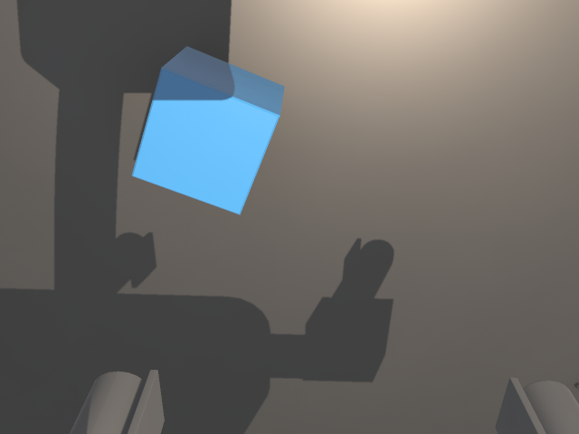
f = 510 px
which one is more distant the spot at pixel [17, 271] or the block at [208, 129]
Tell me briefly.
Answer: The spot at pixel [17, 271], by depth.
Need to know the nearer one: the spot at pixel [520, 41] or the spot at pixel [425, 222]. Tell me briefly.
Answer: The spot at pixel [520, 41].
What's the distance between the spot at pixel [17, 271] and the block at [208, 129] (cm)? Tell me briefly.
Answer: ~14.6 cm
how far is it the spot at pixel [425, 222] to the spot at pixel [507, 68]
In cm, please. Answer in a sentence.
Answer: I get 7.5 cm.
How far back from the lens is the spot at pixel [401, 201] (cm)? Tell me briefly.
Answer: Close to 22.8 cm.
What is the depth value of the spot at pixel [507, 68] (cm)? Tell me briefly.
Answer: 19.9 cm or so.
